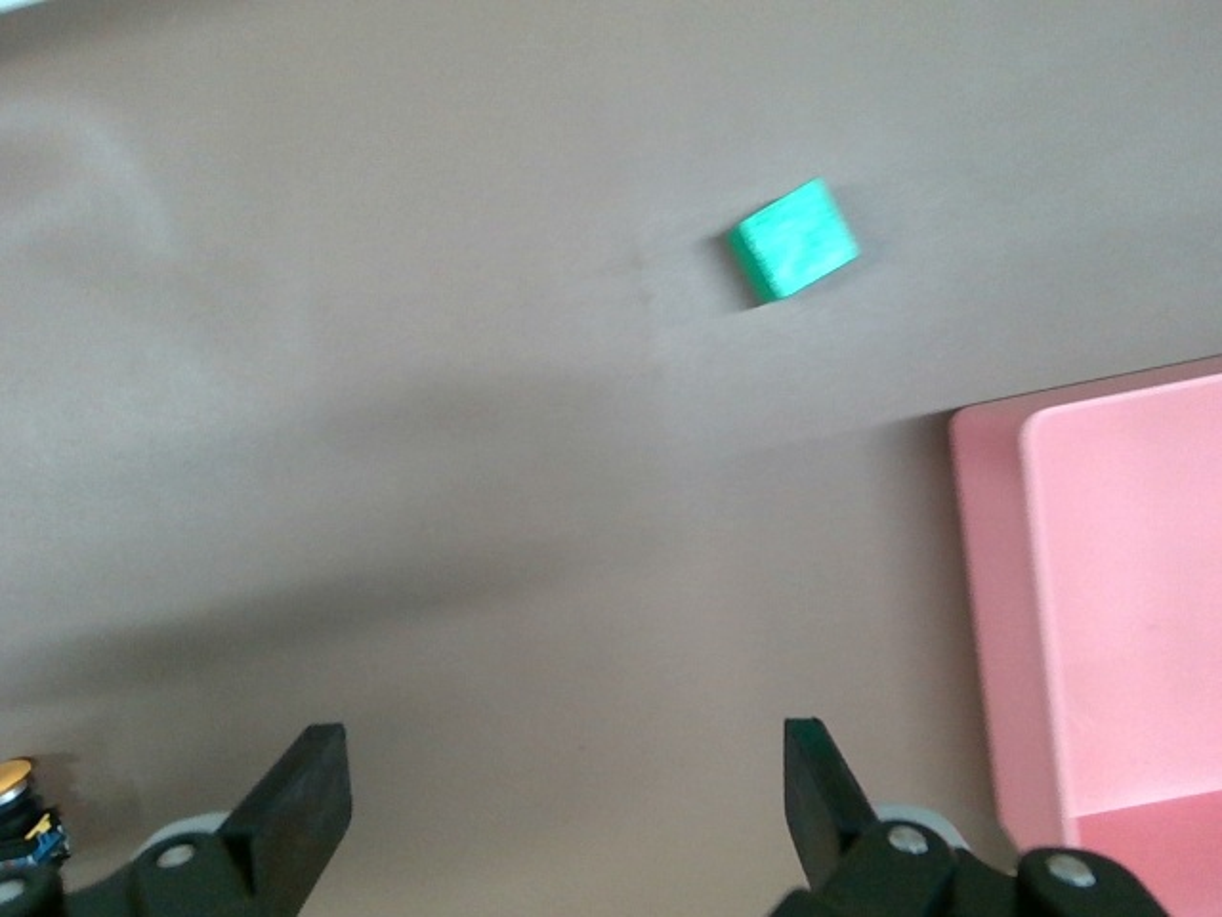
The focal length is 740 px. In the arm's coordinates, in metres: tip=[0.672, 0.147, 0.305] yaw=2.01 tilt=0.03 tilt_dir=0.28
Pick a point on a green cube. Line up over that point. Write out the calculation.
Green cube: at (791, 243)
Spot straight below the gripper: (596, 484)
Error right in the picture ~ 0.111 m
Error up in the picture ~ 0.141 m
Picture right, in the arm's axes = (cos(yaw), sin(yaw)) = (cos(2.01), sin(2.01)) = (-0.425, 0.905)
Picture up, in the arm's axes = (-sin(yaw), cos(yaw)) = (-0.905, -0.425)
Move = error right * picture right + error up * picture up = 0.111 * (-0.425, 0.905) + 0.141 * (-0.905, -0.425) = (-0.175, 0.041) m
New position = tip + move = (0.672, 0.147) + (-0.175, 0.041) = (0.497, 0.188) m
Length of the move = sqrt((-0.175)**2 + 0.041**2) = 0.180 m
Already lined up (within 0.02 m)? 0.180 >= 0.02, so no
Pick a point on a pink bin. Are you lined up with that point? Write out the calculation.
Pink bin: at (1089, 482)
Spot straight below the gripper: (596, 484)
Error right in the picture ~ 0.320 m
Error up in the picture ~ -0.003 m
Picture right, in the arm's axes = (cos(yaw), sin(yaw)) = (cos(2.01), sin(2.01)) = (-0.425, 0.905)
Picture up, in the arm's axes = (-sin(yaw), cos(yaw)) = (-0.905, -0.425)
Move = error right * picture right + error up * picture up = 0.320 * (-0.425, 0.905) + (-0.003) * (-0.905, -0.425) = (-0.133, 0.291) m
New position = tip + move = (0.672, 0.147) + (-0.133, 0.291) = (0.539, 0.438) m
Length of the move = sqrt((-0.133)**2 + 0.291**2) = 0.320 m
Lined up (within 0.02 m)? 0.320 >= 0.02, so no
